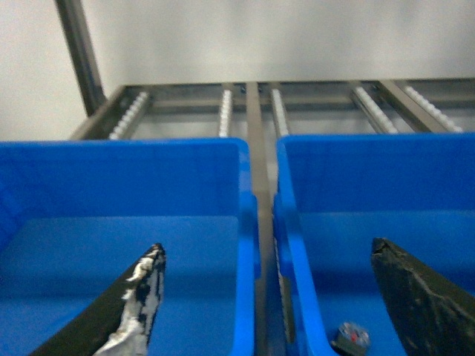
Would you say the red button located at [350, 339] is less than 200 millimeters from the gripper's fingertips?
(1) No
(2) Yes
1
